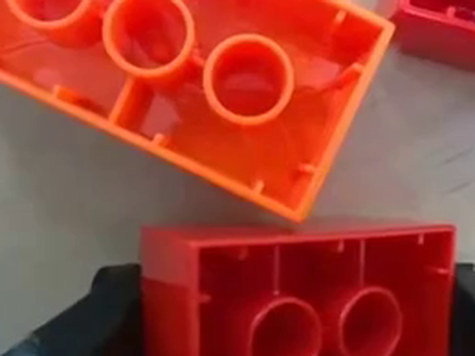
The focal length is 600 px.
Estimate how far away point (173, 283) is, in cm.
8.2
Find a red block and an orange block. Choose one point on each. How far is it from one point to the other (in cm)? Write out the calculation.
Red block: pixel (298, 318), depth ~ 8.3 cm
Orange block: pixel (211, 21), depth ~ 9.9 cm
Difference across the image ~ 4.8 cm
Depth difference = 9.9 - 8.3 = 1.6 cm
Total distance = sqrt(difference across the image**2 + depth difference**2) = sqrt(4.8**2 + 1.6**2) = 5.1 cm
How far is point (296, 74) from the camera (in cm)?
9.9
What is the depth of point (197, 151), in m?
0.102
